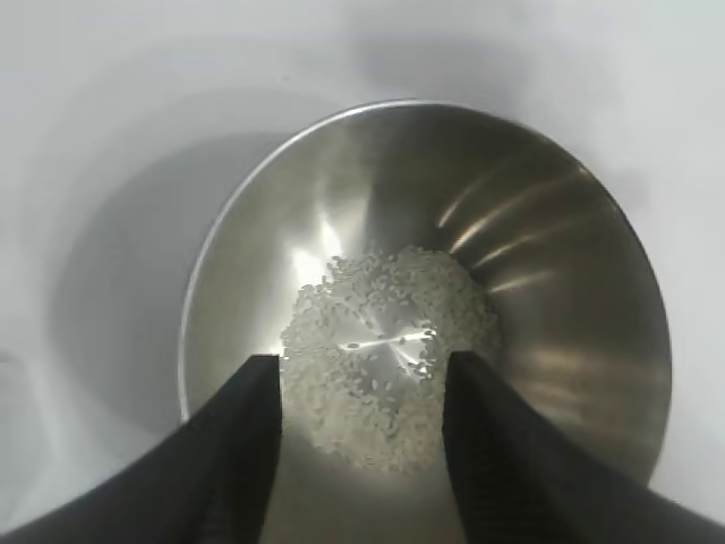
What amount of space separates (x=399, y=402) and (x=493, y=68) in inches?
8.13

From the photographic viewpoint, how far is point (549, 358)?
0.946 ft

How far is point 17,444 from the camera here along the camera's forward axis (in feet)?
0.916

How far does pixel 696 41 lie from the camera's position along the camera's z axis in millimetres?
394

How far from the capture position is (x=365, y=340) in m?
0.314

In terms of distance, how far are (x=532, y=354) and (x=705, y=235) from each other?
0.536ft

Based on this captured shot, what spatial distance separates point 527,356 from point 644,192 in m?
0.148

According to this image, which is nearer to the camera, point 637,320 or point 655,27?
point 637,320

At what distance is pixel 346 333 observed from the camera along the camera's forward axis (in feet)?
1.026

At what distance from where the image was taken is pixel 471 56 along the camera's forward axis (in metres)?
0.355

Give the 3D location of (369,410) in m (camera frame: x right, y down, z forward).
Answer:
(0.000, 0.079, 0.302)

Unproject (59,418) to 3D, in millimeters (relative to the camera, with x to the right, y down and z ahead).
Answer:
(-149, 78, 284)

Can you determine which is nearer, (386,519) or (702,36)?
(386,519)

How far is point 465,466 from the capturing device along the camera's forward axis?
0.348 feet

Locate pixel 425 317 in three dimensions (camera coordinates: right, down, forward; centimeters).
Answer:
(3.0, 3.3, 31.6)

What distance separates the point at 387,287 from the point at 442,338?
40 mm

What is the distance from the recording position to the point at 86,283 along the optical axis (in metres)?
0.291

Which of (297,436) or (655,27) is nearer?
(297,436)

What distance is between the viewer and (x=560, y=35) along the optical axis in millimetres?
372

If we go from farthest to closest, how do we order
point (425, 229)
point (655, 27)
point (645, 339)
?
point (655, 27) > point (425, 229) > point (645, 339)

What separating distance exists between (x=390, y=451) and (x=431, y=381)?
41 millimetres

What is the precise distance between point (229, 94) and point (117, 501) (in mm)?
278

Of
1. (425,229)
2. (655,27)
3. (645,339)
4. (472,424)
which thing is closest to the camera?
(472,424)
